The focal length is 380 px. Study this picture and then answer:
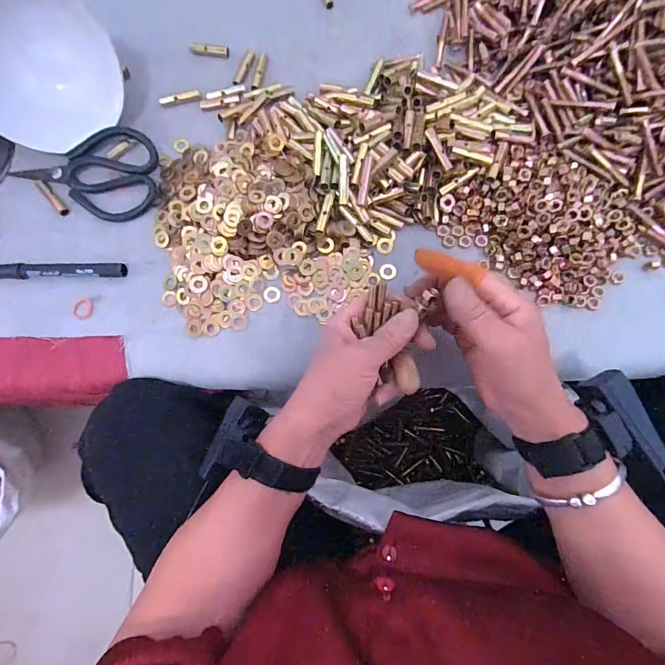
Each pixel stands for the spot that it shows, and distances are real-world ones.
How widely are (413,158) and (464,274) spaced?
0.473 feet

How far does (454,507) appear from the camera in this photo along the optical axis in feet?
1.243

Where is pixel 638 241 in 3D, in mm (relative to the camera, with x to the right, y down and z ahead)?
(300, -89, 369)

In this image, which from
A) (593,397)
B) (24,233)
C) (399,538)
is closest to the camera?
(593,397)

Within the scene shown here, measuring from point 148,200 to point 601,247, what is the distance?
1.480 feet

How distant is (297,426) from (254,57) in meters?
0.395

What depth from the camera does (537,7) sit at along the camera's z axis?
0.364 m

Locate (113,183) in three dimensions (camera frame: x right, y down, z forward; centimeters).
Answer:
(-22.6, -15.4, 39.0)

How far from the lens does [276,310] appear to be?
1.217 ft

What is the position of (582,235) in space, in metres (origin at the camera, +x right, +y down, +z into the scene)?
(0.232, -0.090, 0.350)

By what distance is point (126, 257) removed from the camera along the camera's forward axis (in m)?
0.381

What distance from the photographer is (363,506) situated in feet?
1.226

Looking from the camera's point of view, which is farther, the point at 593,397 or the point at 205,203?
the point at 205,203

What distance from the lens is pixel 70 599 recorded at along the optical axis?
0.757m

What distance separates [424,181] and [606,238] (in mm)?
182

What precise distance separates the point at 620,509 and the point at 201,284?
0.380 meters

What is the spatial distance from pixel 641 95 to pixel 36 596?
1.187 m

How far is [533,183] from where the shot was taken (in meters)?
0.352

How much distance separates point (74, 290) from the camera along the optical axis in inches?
14.51

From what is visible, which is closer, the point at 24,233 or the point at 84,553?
the point at 24,233

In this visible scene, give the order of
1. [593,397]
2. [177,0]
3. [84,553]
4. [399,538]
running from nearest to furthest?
[593,397] < [399,538] < [177,0] < [84,553]

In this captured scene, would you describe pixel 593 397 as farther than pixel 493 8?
No

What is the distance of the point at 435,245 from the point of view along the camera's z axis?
0.379 metres
